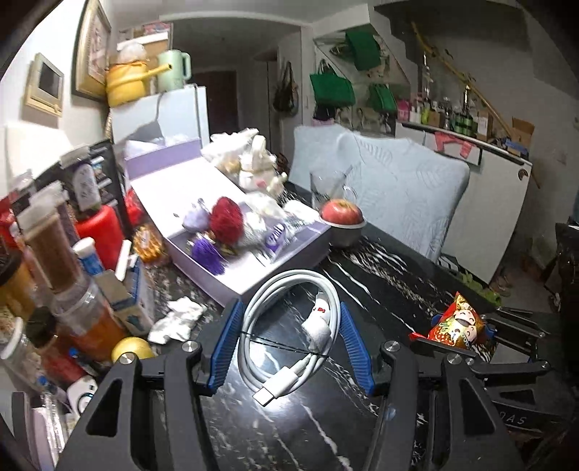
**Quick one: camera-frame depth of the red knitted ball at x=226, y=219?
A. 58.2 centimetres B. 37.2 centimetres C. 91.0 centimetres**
B.

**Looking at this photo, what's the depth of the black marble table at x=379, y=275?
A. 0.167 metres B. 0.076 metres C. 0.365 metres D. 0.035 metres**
C.

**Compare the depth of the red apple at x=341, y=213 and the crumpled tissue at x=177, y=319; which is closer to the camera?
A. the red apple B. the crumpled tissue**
B.

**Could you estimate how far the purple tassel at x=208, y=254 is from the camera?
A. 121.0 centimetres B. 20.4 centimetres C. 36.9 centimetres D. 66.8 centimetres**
C.

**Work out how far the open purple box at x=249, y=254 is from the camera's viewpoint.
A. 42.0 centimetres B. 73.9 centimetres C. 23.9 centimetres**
A.

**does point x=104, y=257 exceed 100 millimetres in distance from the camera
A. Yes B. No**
A.

